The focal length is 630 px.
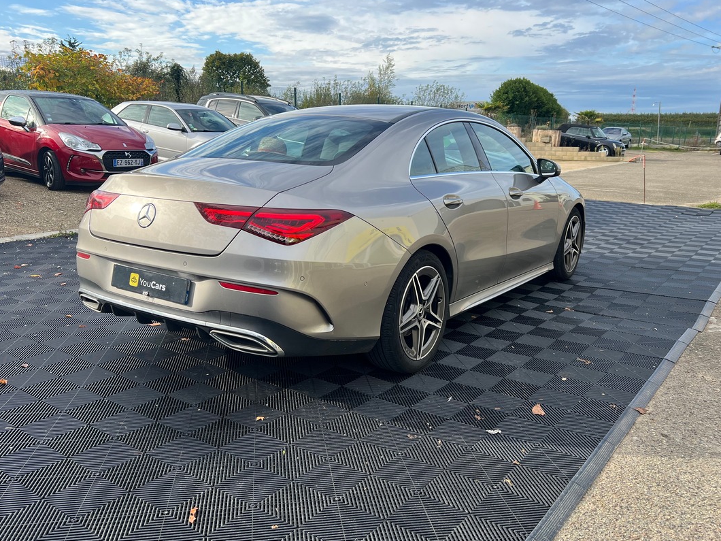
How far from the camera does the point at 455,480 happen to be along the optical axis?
2.63 m

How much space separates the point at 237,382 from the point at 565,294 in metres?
3.33

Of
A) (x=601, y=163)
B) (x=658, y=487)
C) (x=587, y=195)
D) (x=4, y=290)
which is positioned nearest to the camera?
(x=658, y=487)

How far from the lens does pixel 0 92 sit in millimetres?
11256

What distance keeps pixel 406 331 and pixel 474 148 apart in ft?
5.26

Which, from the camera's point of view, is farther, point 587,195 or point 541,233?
point 587,195

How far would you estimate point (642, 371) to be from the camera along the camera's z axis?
3878mm

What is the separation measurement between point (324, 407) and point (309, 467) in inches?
23.0

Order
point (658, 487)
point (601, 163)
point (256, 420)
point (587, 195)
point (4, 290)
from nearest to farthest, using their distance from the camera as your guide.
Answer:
point (658, 487) < point (256, 420) < point (4, 290) < point (587, 195) < point (601, 163)

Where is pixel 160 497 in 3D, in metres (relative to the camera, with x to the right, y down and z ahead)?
(-0.77, 0.88, 2.44)

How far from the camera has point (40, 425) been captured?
2.96 metres

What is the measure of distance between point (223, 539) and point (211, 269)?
4.04 ft

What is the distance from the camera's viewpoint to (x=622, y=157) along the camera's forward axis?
1292 inches

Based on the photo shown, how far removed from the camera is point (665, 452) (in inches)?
115

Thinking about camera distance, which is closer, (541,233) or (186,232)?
(186,232)

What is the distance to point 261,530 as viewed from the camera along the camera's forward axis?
2257mm

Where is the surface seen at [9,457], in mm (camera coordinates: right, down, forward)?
(-1493, 796, 2679)

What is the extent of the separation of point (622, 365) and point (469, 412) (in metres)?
1.30

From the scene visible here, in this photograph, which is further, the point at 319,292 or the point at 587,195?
the point at 587,195

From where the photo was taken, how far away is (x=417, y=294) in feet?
11.9

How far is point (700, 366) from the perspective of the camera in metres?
3.99

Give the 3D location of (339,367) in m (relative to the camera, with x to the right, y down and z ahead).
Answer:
(-0.13, 0.59, 3.80)

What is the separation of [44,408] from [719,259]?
7.24 meters
